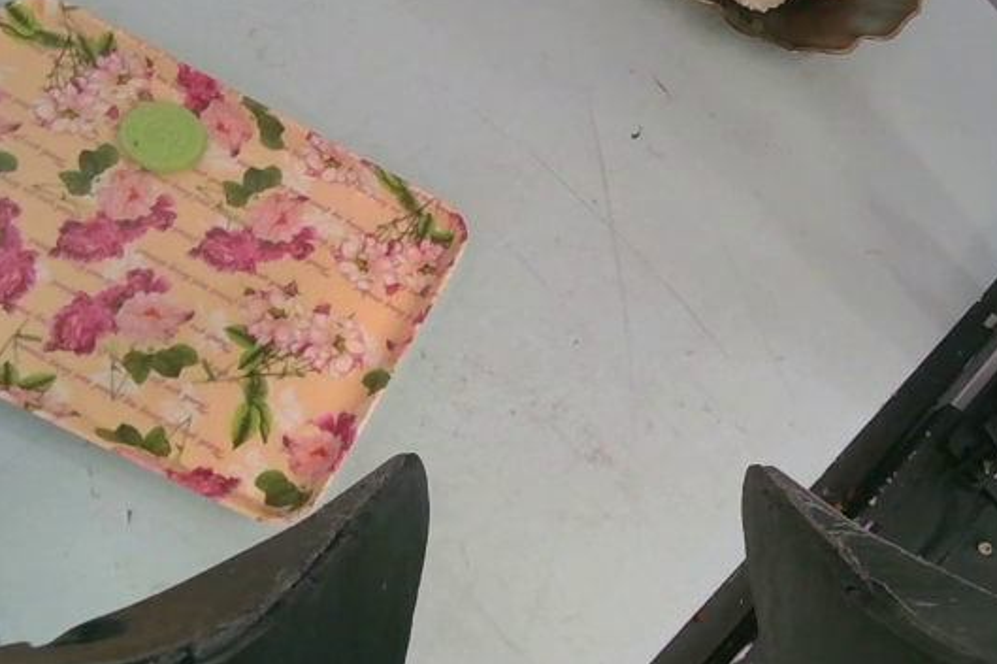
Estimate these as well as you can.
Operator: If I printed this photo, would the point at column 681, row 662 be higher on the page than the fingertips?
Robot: No
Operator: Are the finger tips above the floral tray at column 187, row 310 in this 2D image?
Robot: No
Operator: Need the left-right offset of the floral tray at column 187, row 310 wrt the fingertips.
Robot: Left by 220 millimetres
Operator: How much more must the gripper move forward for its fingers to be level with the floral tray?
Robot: 235 millimetres
